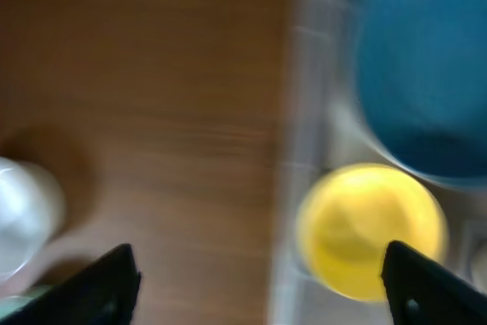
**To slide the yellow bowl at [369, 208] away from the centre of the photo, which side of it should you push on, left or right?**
left

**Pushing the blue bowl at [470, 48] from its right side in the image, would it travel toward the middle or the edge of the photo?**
the middle

